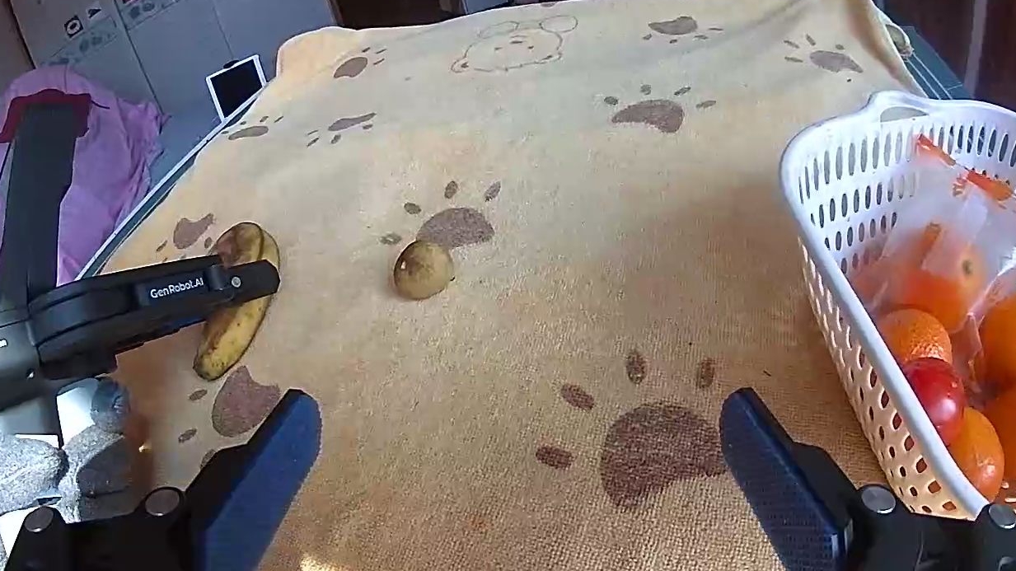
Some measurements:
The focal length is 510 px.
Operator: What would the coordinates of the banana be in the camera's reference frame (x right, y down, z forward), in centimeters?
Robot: -14.5, 3.8, 22.9
